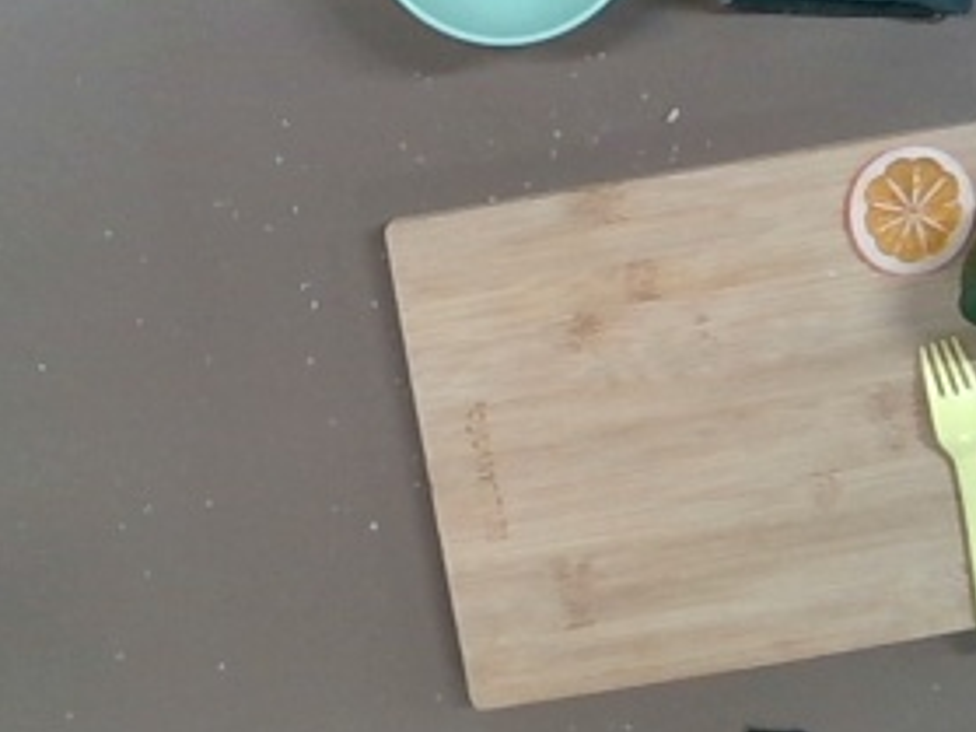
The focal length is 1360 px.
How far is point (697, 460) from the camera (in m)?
0.624
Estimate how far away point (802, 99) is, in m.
0.612
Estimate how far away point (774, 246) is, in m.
0.607
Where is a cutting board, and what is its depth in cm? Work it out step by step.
Location: (690, 474)
Endpoints: (747, 161), (817, 653)
Span in the image = √((817 − 747)² + (653 − 161)²) = 497 px
True span ≈ 23.7 cm
Depth = focal length × true span ÷ span in the image = 1360 × 23.7 ÷ 497 = 64.9 cm
